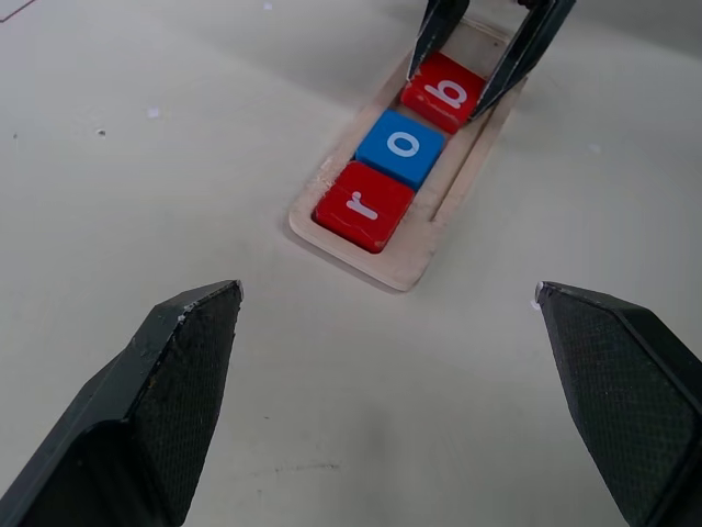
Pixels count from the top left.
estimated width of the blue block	3.2cm
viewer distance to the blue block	18.9cm
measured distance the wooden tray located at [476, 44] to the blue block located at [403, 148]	9.4cm
